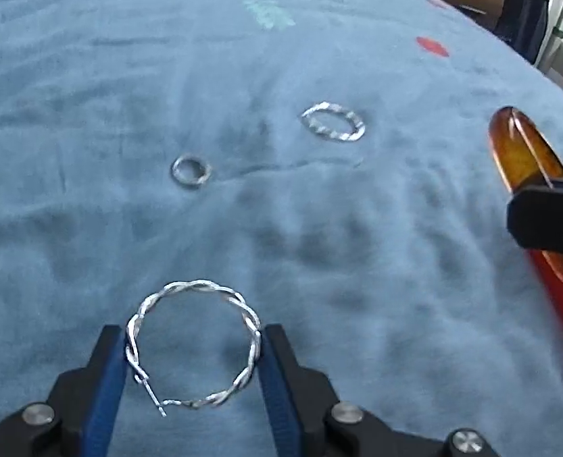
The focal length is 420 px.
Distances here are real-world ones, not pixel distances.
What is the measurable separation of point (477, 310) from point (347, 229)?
0.081 meters

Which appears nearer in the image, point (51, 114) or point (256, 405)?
point (256, 405)

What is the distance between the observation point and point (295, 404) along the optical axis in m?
0.086

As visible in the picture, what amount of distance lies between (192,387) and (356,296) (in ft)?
0.271

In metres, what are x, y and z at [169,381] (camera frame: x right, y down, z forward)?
(-0.041, 0.059, 0.146)

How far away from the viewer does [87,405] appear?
0.075 m

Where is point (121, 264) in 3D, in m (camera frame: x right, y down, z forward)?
(-0.069, 0.016, 0.171)

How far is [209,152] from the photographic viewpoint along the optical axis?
226 mm

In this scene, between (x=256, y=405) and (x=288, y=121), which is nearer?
(x=256, y=405)

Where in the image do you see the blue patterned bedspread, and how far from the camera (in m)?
[65, 111], 0.227 m

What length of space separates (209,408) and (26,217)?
12.4 cm

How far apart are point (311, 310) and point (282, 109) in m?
0.149

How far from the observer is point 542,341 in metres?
0.190

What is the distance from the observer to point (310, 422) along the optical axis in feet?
0.259

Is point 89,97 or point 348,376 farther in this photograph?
point 89,97

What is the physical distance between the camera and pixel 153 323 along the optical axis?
0.159m

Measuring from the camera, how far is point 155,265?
0.174 metres

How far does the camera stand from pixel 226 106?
25.8 centimetres

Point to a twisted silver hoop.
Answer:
[194, 356]
